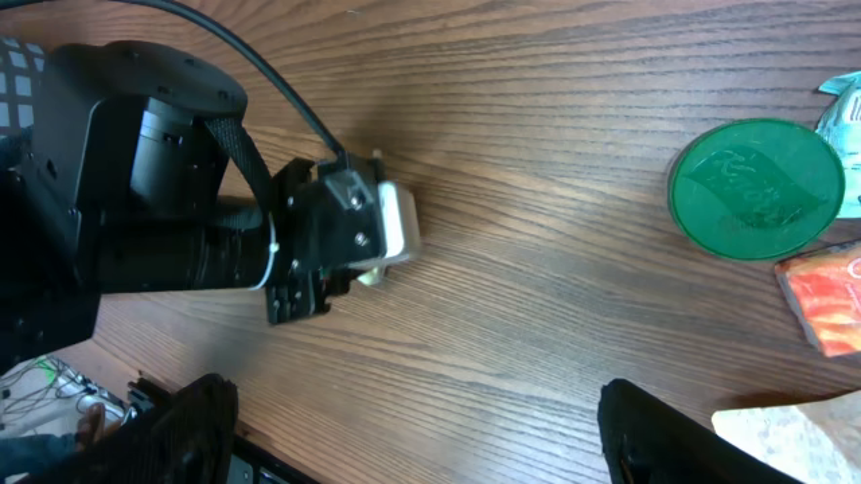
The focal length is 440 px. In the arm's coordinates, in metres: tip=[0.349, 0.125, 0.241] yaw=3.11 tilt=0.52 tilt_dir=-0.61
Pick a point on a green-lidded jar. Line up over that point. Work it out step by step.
Green-lidded jar: at (755, 180)
Spot straight below the gripper: (576, 241)
Error right in the picture ≈ 0.087 m
Error up in the picture ≈ 0.047 m
Picture right, in the arm's axes = (cos(yaw), sin(yaw)) = (cos(3.11), sin(3.11)) = (-1.000, 0.032)
Picture up, in the arm's axes = (-sin(yaw), cos(yaw)) = (-0.032, -1.000)
Move = error right · picture right + error up · picture up = 0.087 · (-1.000, 0.032) + 0.047 · (-0.032, -1.000) = (-0.089, -0.044) m
New position = tip + move = (0.349, 0.125) + (-0.089, -0.044) = (0.260, 0.081) m
Length of the move = √((-0.089)² + (-0.044)²) = 0.099 m
Lined up already (within 0.02 m)? 0.099 ≥ 0.02, so no
